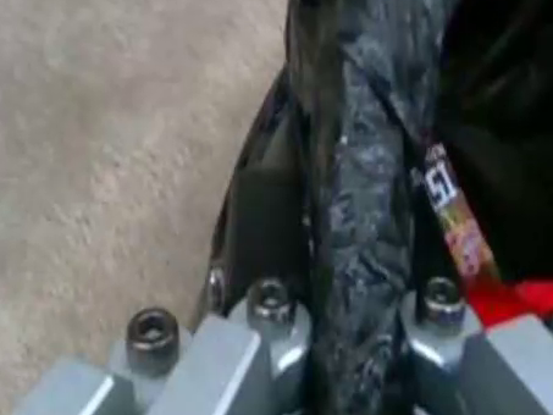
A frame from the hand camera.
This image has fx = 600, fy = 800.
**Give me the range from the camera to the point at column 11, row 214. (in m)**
0.298 m

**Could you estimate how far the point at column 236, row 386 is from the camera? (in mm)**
77 mm

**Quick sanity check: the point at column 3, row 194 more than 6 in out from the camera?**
yep

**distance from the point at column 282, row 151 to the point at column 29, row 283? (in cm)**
22.0 cm

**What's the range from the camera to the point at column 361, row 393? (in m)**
0.091 m

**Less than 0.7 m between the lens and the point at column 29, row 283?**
yep

